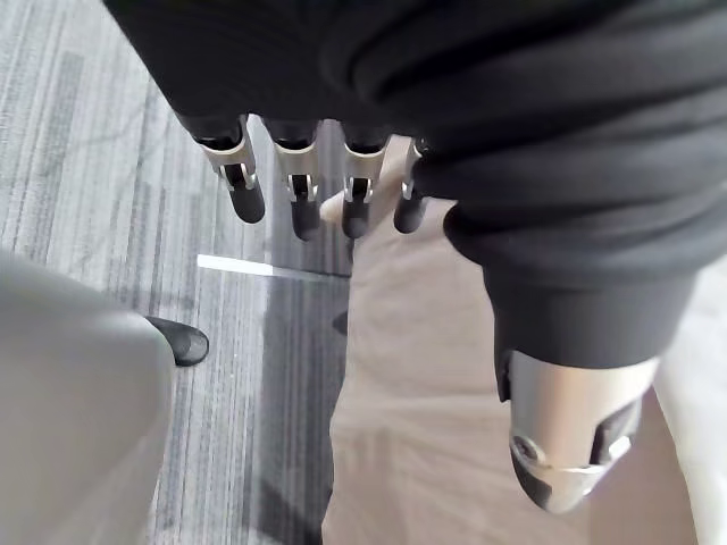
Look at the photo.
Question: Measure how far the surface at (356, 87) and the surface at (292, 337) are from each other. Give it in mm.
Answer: 577

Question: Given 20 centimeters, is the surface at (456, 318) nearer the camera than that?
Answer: Nope.

